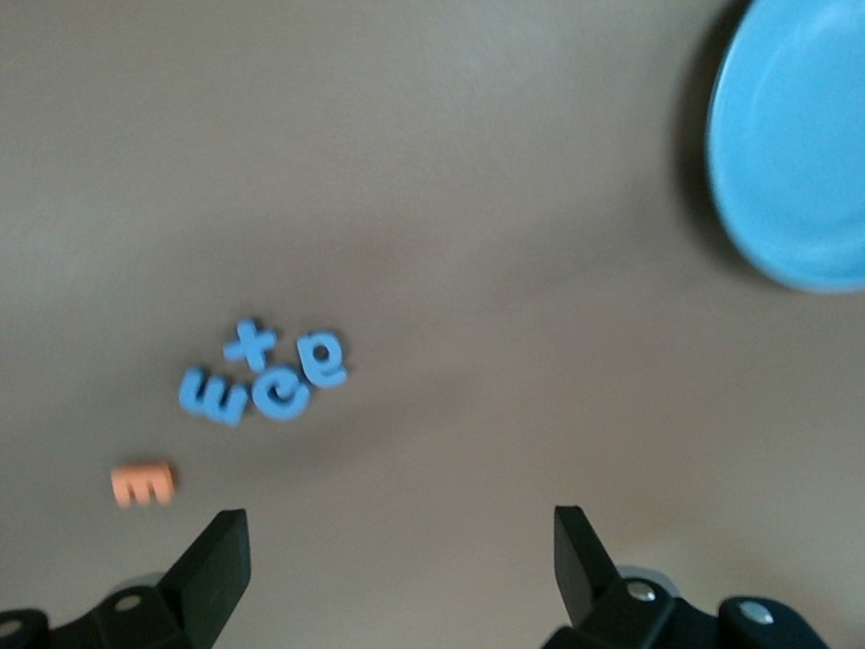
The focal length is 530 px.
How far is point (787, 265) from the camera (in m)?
0.31
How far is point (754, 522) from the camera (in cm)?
39.3
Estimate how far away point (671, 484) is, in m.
0.37
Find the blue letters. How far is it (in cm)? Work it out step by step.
Location: (265, 375)
Edge pixels: (255, 322), (266, 416)
Apparent span = sqrt((266 - 255)^2 + (416 - 322)^2) = 95 px
Real span ≈ 5.6 cm
Distance = focal length * real span / apparent span = 530 * 5.6 / 95 = 31.2 cm
